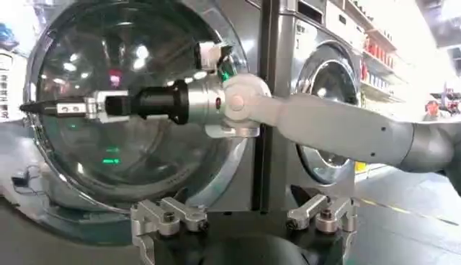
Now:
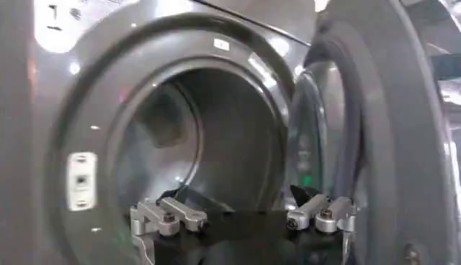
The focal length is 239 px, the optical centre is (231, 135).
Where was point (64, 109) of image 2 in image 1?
out of view
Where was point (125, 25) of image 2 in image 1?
out of view
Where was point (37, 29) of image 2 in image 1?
out of view
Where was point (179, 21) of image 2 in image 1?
out of view
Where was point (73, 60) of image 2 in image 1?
out of view
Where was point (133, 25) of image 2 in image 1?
out of view
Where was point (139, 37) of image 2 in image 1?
out of view
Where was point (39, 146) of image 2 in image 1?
out of view
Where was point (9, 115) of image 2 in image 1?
out of view
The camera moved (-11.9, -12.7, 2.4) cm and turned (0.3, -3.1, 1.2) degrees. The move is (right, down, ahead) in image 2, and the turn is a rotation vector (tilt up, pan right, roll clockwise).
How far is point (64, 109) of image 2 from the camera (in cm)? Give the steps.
Same point in image 1: out of view, so can't triangulate
Estimated depth ≈ 33.0 cm
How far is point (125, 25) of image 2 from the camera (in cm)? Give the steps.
Same point in image 1: out of view, so can't triangulate
Estimated depth ≈ 36.2 cm
